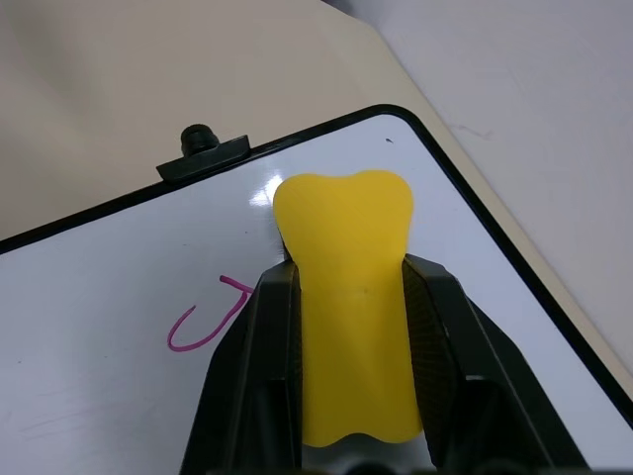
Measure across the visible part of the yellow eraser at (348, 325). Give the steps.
Actual size ~ 6.1 cm
Edges: (341, 177), (354, 432)
Size in pixels = sqrt((354 - 341)**2 + (432 - 177)**2) = 255 px
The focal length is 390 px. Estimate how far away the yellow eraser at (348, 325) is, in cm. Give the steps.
Depth = focal length * actual size / size in pixels = 390 * 6.1 / 255 = 9.3 cm
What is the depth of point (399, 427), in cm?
8.2
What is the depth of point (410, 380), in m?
0.085
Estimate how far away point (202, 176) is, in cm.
12.5
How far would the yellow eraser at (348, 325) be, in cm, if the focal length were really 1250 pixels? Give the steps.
Depth = focal length * actual size / size in pixels = 1250 * 6.1 / 255 = 29.9 cm
